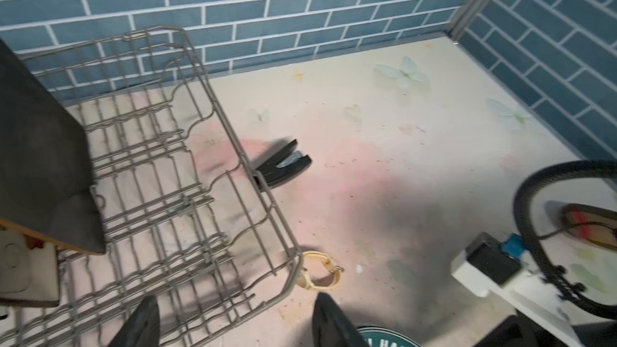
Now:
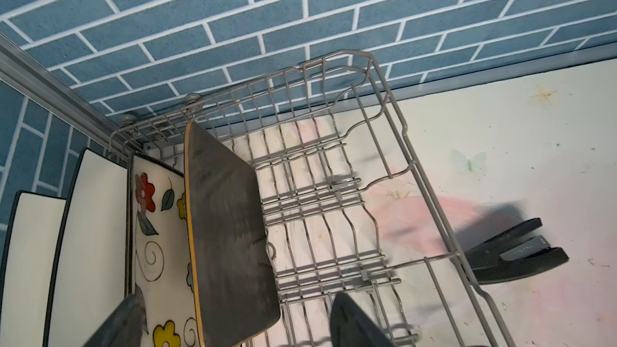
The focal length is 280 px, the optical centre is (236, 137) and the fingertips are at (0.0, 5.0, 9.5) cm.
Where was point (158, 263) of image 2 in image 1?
out of view
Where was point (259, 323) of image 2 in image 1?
[72, 238]
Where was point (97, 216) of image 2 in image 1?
out of view
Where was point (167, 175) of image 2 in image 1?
out of view
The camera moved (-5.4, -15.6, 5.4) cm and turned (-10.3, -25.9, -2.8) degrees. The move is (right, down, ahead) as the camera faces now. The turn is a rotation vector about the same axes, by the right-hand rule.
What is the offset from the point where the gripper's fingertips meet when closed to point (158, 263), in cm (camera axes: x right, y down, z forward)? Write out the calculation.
Match in image 1: out of view, so can't triangulate
Estimated depth ≈ 28.8 cm
Right of the camera ≈ -7.9 cm
Down from the camera ≈ 12.0 cm
From the fingertips = (right, down, depth) - fingertips = (-7.9, 12.0, 28.8) - (0.0, 5.0, 9.5) = (-7.9, 7.0, 19.3) cm
Between the fingers? no
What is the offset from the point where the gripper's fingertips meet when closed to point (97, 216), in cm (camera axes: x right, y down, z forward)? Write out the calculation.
Match in image 1: out of view, so can't triangulate
Estimated depth ≈ 31.3 cm
Right of the camera ≈ -15.5 cm
Down from the camera ≈ 8.2 cm
From the fingertips = (right, down, depth) - fingertips = (-15.5, 8.2, 31.3) - (0.0, 5.0, 9.5) = (-15.5, 3.2, 21.8) cm
Between the fingers? no
